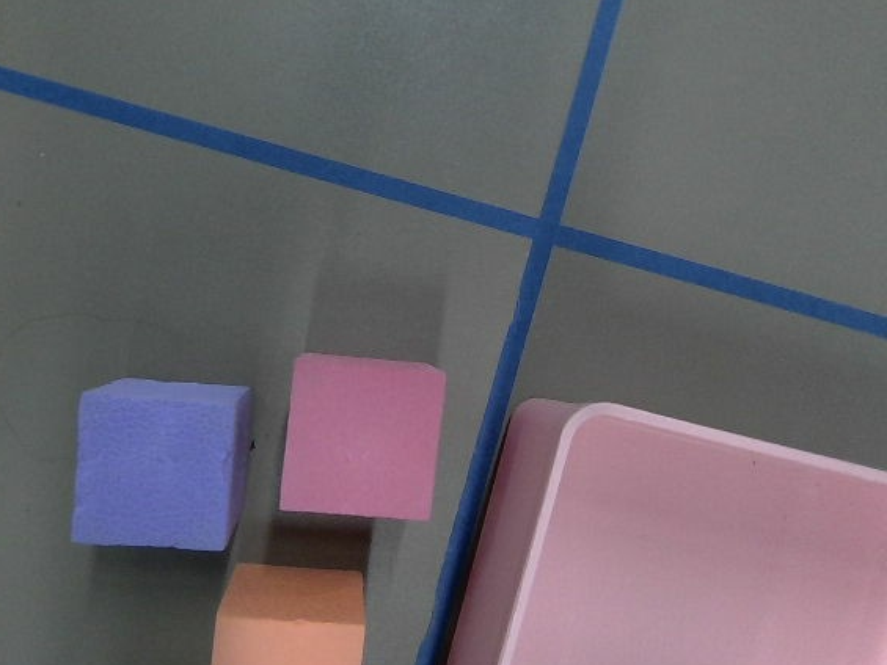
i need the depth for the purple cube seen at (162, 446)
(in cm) Approx. 27.8 centimeters
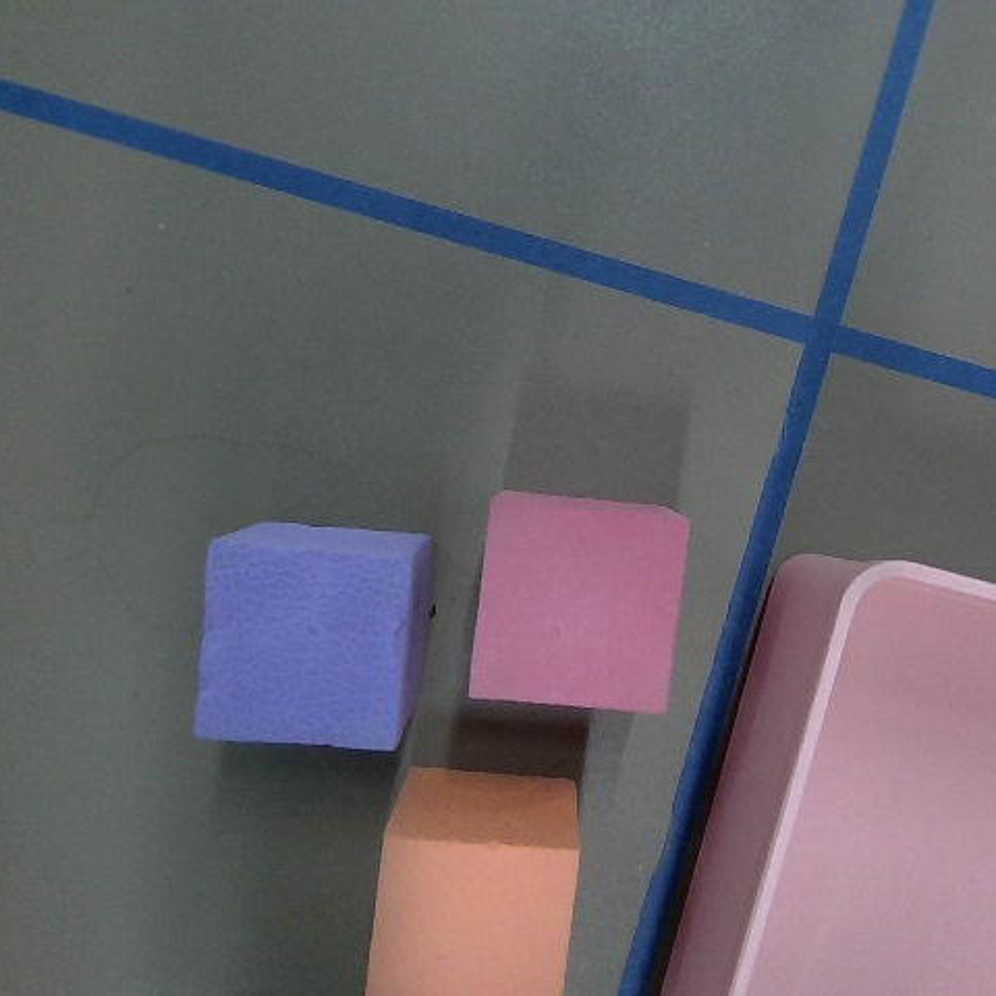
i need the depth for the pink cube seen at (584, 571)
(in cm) Approx. 28.4 centimeters
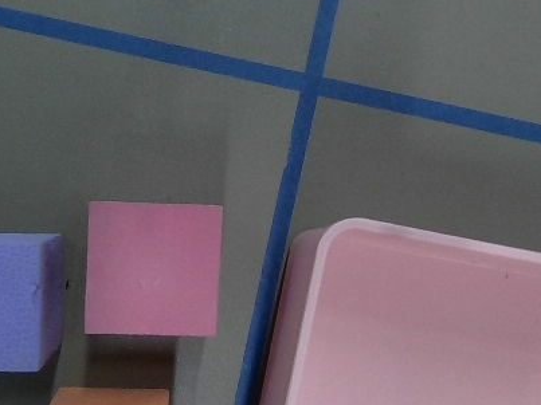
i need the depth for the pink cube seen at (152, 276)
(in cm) Approx. 27.8 centimeters
